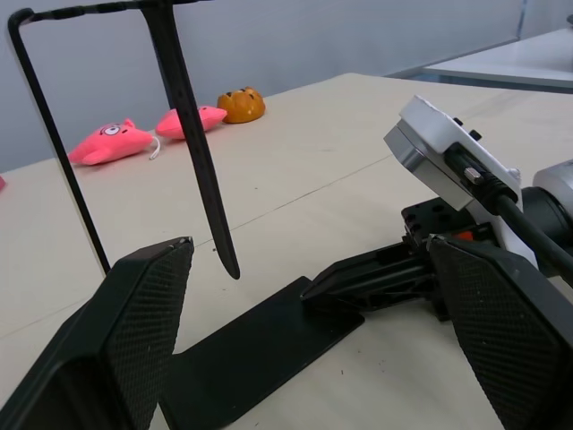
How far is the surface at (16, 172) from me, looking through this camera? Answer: 51.4 cm
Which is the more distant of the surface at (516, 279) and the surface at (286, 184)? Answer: The surface at (286, 184)
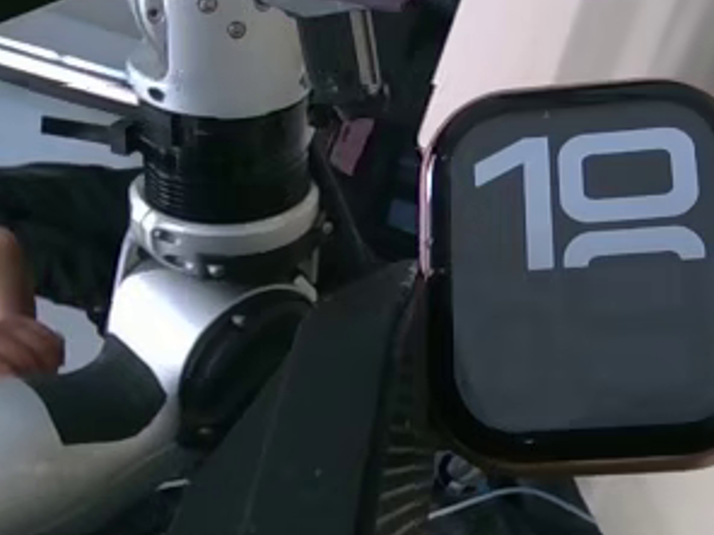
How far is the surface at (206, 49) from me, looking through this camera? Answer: 28.5 cm
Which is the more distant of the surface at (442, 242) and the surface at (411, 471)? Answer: The surface at (442, 242)
